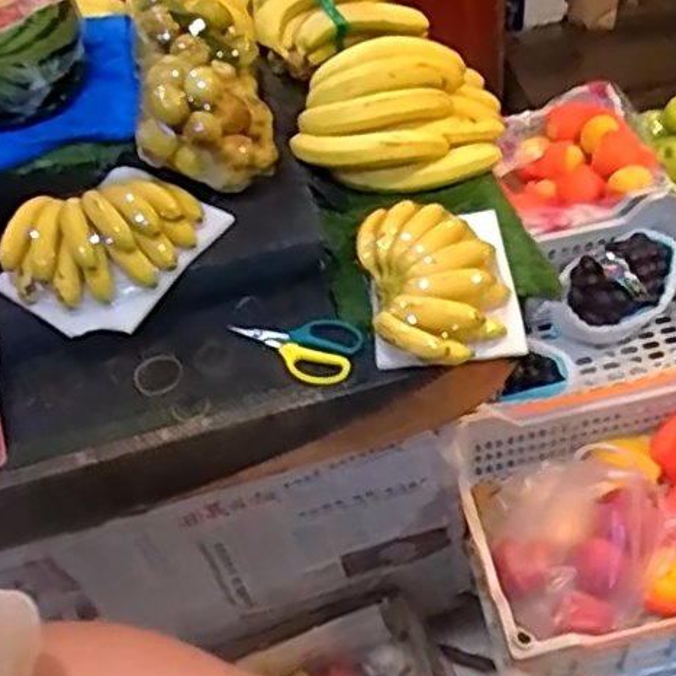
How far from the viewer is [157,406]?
2.864 feet

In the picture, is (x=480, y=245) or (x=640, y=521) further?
(x=640, y=521)

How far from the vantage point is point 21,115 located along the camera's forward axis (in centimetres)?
93.2

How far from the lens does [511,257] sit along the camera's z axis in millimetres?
928

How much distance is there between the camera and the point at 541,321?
151.8 cm

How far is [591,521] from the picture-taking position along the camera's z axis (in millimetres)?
1151

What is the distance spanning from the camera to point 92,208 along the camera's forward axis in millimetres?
874

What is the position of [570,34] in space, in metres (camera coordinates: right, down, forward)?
(0.743, -0.971, 2.674)

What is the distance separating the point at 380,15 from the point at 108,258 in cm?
55.5

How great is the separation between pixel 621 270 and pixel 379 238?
0.667m

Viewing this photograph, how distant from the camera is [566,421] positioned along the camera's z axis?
1.315 m

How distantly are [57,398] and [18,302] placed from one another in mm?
101

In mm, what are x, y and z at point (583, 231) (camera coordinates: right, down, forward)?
(446, -193, 1532)

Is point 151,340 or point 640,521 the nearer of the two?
point 151,340

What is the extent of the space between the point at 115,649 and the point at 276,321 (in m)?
0.555

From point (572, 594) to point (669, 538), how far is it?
16.3 cm

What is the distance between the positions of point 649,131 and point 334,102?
3.444ft

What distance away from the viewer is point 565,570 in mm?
1121

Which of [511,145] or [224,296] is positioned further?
[511,145]

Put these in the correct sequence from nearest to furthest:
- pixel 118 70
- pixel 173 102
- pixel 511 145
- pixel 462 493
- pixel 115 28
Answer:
pixel 173 102, pixel 118 70, pixel 115 28, pixel 462 493, pixel 511 145

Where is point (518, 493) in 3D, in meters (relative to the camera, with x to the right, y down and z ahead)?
(0.260, 0.222, 1.241)

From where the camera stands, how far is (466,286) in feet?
2.802

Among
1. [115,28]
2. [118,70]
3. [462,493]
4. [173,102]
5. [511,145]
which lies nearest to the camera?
[173,102]
